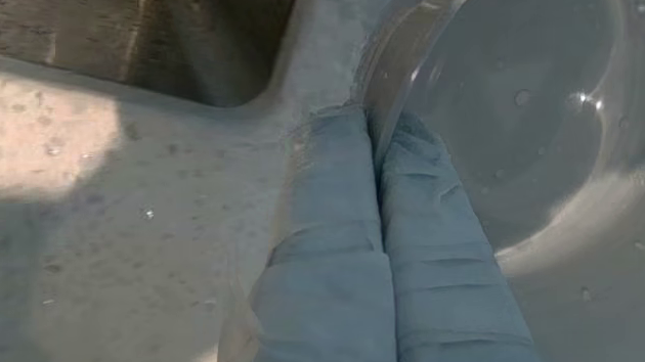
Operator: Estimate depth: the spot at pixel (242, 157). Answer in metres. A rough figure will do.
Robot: ~0.21 metres
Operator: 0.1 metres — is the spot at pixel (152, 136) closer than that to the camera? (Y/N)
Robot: N
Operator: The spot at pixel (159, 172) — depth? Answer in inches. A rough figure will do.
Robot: ~8 inches
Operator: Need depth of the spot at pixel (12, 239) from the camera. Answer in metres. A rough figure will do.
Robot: ~0.19 metres
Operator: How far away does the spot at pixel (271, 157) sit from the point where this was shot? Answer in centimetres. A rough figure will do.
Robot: ~21 centimetres
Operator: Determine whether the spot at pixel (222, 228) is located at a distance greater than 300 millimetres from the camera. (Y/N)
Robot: N
